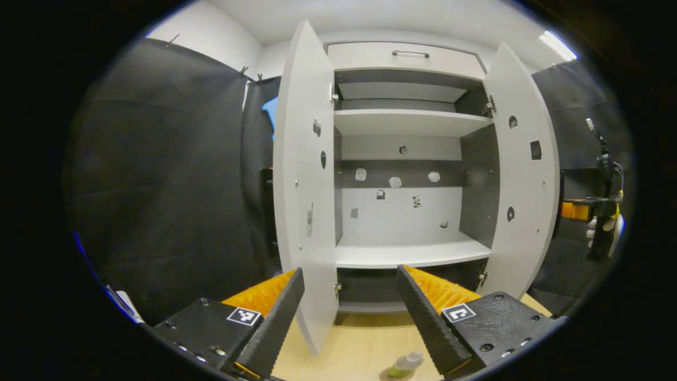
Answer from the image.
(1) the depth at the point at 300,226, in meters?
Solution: 0.240 m.
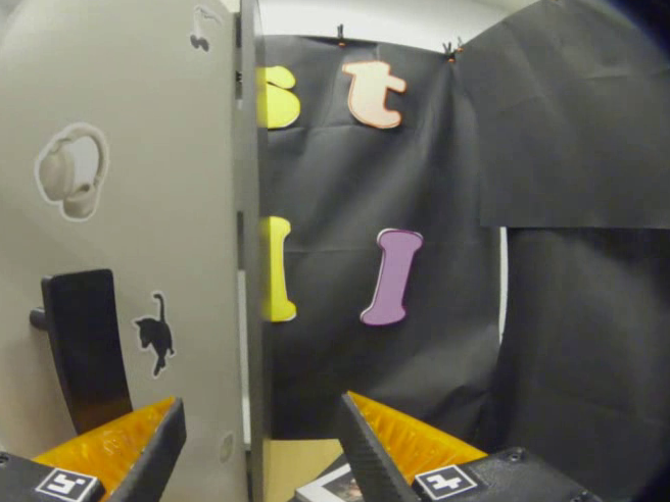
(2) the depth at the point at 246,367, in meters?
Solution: 0.314 m.
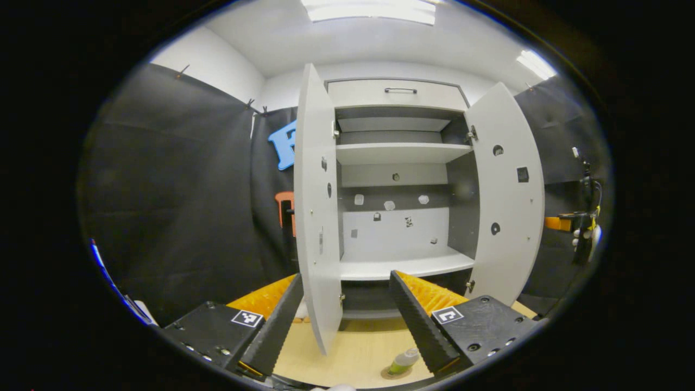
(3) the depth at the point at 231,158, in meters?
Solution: 0.812 m.
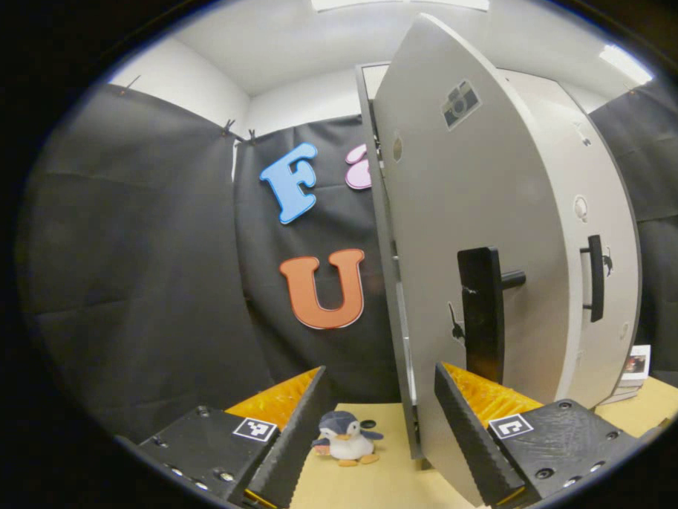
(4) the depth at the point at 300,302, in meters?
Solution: 0.922 m.
